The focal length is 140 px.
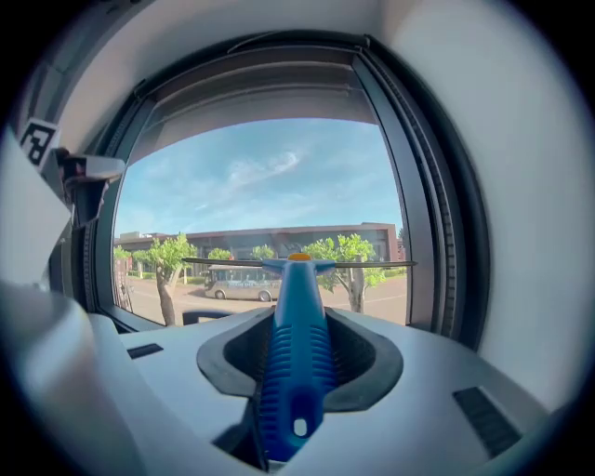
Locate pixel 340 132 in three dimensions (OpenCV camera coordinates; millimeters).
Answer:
(133, -345, 377)

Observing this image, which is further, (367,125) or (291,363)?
(367,125)

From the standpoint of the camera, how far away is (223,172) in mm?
378

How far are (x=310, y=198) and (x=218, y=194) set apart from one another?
269 mm

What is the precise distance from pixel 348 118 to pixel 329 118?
0.066 m

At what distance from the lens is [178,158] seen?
15.06 inches

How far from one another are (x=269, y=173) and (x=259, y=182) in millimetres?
39

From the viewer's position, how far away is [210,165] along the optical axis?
15.03 inches

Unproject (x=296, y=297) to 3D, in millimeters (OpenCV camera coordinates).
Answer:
(-3, 42, 98)

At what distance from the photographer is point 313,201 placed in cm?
36.2

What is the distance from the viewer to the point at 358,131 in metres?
0.375

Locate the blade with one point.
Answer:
(383, 265)

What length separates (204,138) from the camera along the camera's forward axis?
0.381 metres

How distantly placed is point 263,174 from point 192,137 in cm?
35.6

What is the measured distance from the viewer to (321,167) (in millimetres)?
371

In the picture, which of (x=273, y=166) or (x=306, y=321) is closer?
(x=306, y=321)

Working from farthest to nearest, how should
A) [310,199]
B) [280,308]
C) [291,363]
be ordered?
1. [310,199]
2. [280,308]
3. [291,363]

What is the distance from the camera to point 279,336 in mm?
77
